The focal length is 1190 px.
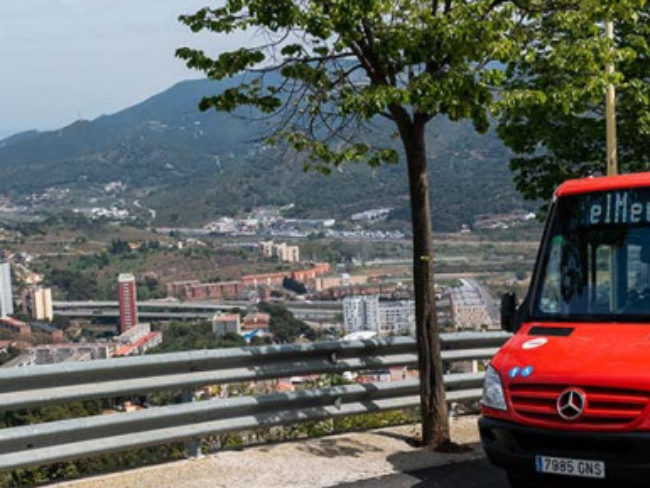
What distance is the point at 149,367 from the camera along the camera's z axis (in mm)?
9797

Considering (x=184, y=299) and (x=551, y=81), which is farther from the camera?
(x=184, y=299)

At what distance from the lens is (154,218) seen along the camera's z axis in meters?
75.7

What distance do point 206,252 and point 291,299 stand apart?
927 inches

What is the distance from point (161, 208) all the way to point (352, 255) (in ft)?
84.8

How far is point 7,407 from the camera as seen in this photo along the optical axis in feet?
27.9

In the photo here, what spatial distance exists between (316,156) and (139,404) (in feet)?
9.84

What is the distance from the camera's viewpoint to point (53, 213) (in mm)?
77728

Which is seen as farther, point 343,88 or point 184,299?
point 184,299

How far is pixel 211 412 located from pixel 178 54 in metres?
3.34

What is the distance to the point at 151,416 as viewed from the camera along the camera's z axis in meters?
9.89

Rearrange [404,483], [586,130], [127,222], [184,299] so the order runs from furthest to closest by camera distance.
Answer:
1. [127,222]
2. [184,299]
3. [586,130]
4. [404,483]

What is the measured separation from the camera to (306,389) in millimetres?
11631

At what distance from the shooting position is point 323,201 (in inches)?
2587

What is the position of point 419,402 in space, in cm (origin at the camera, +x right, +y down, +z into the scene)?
(97, 165, 1246)

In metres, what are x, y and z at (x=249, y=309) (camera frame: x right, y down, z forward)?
(-1.97, 1.70, 30.69)

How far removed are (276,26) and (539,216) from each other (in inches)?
313

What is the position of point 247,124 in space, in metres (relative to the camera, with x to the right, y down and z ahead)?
(-0.79, -1.21, 11.97)

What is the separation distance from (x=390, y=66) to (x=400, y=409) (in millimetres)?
4139

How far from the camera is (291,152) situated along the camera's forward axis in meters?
11.8

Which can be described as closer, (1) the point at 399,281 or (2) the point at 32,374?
(2) the point at 32,374

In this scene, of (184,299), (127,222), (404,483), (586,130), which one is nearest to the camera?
(404,483)

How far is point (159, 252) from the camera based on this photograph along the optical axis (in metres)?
59.6
